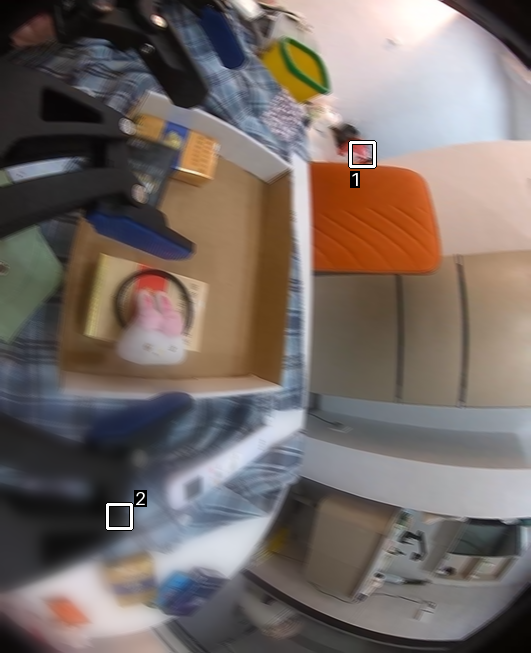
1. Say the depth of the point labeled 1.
About 2.051 m
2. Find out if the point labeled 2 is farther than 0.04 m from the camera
Yes
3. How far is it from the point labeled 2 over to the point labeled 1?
About 3.008 m
